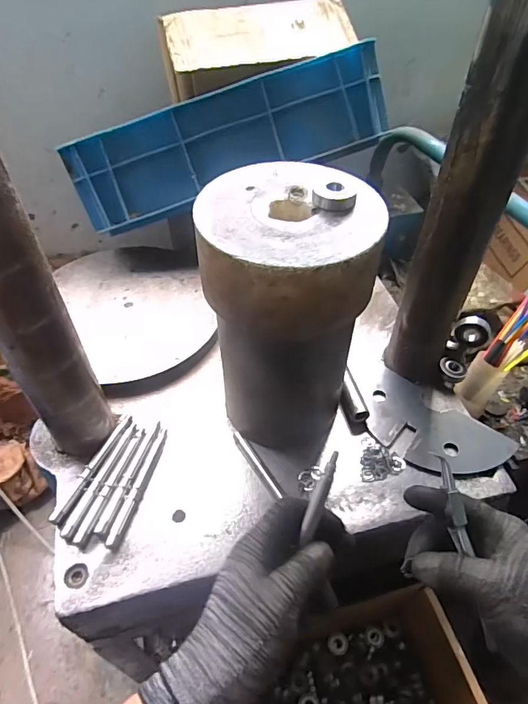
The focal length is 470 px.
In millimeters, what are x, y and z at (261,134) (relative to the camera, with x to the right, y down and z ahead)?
(-3, -293, 642)

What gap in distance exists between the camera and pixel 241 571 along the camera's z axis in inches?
12.11

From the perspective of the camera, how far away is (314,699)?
669 mm

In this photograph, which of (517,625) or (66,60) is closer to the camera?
(517,625)

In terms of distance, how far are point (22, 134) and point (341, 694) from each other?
104.0 cm

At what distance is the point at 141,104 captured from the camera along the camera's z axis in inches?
34.16

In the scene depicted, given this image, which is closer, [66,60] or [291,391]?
[291,391]

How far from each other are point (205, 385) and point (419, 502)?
11.59 inches

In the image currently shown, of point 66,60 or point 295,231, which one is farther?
point 66,60

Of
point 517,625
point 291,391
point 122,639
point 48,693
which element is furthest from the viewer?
point 48,693

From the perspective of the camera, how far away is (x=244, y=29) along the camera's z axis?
0.631 meters

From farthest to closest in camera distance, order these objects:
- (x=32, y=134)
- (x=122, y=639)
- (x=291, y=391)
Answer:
(x=32, y=134), (x=122, y=639), (x=291, y=391)

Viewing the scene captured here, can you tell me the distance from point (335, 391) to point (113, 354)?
0.274 m

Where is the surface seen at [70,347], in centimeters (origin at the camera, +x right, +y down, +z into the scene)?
(-17.2, -0.3, 41.7)

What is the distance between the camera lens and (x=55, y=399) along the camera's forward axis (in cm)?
43.1

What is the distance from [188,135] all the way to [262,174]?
0.936ft

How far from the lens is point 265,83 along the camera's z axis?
2.021 feet

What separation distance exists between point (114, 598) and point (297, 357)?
0.883 ft

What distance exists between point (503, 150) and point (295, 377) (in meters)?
0.249

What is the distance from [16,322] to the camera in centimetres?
36.4

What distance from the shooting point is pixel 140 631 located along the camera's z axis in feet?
1.650

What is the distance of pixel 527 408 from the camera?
643 mm

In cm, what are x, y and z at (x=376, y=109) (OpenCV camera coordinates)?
(15.3, -32.8, 64.2)
